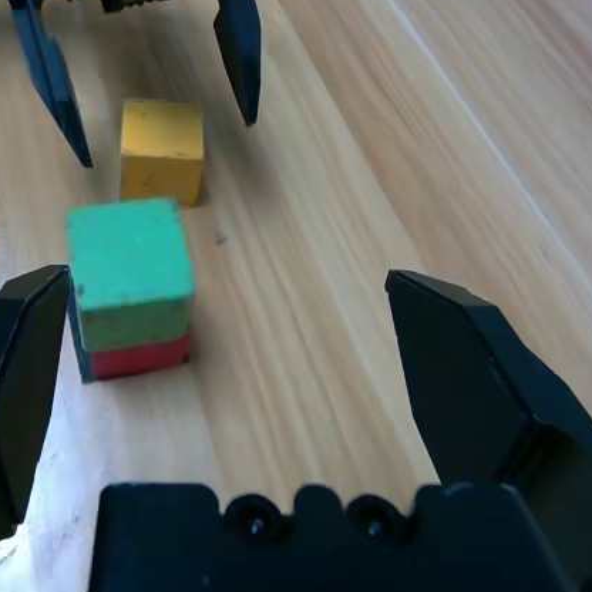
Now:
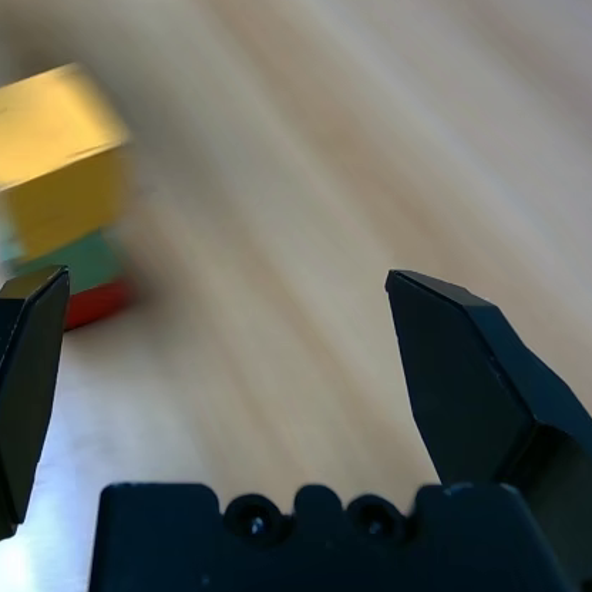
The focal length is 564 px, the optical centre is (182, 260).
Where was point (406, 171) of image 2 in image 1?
[490, 252]
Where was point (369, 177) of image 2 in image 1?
[449, 253]
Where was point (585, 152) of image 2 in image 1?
out of view
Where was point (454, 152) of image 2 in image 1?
[545, 240]
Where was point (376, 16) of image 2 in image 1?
[478, 78]
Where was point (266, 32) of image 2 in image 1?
[361, 79]
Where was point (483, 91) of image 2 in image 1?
[584, 177]
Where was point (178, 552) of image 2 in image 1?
on the gripper
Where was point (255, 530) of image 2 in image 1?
on the gripper
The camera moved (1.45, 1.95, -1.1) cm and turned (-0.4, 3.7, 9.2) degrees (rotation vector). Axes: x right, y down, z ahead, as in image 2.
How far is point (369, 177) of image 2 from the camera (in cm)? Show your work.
Match in image 1: (449, 253)
Lens distortion: small
Without the rotation = (449, 253) rotated by (0.4, -3.7, -9.2) degrees = (401, 211)
Disparity in y = 211 - 177 = 34 px
Pixels from centre = 211 - 260 = -49 px
Depth = (focal length * move down - pixels from centre * move ahead) / disparity = (564 * 1.95 - (-49) * (-1.1)) / 34 = (1099.8 - 53.9) / 34 = 1045.9 / 34 = 30.8 cm
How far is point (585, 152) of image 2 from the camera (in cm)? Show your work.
Match in image 1: out of view, so can't triangulate
Depth: about 32.7 cm
